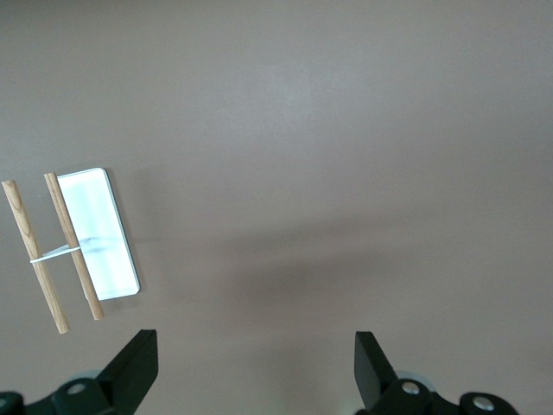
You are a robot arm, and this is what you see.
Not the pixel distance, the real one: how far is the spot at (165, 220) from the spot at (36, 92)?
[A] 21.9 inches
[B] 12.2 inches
B
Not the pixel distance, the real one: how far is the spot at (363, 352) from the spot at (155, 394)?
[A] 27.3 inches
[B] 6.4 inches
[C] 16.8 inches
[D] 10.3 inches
A
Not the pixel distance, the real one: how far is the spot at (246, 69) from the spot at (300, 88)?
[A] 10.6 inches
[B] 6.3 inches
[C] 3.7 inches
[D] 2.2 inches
C
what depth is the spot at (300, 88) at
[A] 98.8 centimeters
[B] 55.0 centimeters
B
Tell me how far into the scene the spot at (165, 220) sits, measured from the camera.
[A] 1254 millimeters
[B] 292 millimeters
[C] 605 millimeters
C
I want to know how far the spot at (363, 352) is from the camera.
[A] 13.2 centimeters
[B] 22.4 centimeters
A
